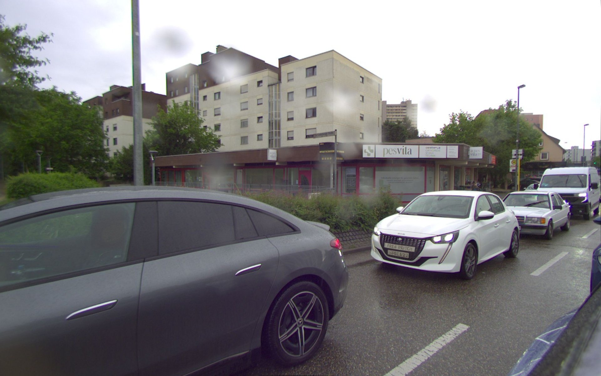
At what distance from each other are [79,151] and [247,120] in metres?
23.4

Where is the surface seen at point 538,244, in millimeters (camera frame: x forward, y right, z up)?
(8435, 6568, -1564)

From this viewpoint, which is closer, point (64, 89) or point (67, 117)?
point (64, 89)

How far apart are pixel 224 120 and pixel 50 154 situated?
25.4 m

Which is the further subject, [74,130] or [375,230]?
[74,130]

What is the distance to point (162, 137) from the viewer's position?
38.7 meters

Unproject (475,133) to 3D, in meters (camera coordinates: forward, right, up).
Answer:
(43.57, 25.15, 6.86)

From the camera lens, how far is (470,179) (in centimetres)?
3410

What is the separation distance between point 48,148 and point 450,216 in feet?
156

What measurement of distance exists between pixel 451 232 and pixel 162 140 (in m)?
38.7

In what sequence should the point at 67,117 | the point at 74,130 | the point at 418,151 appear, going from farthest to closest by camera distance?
the point at 67,117
the point at 74,130
the point at 418,151

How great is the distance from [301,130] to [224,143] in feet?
55.7

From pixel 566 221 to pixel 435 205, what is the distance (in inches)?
255

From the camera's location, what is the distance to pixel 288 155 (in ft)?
77.9

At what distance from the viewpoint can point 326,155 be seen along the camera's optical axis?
1670 cm

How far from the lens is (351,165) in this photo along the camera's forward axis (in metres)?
21.9

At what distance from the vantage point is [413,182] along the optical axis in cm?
2193

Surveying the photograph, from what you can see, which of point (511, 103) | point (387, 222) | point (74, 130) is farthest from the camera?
point (511, 103)

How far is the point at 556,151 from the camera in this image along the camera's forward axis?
63937 mm

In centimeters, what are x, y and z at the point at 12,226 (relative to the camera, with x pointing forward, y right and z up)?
(163, -149, -21)

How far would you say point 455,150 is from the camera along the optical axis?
68.4 ft

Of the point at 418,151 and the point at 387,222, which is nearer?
the point at 387,222

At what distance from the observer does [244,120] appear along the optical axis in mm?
51050
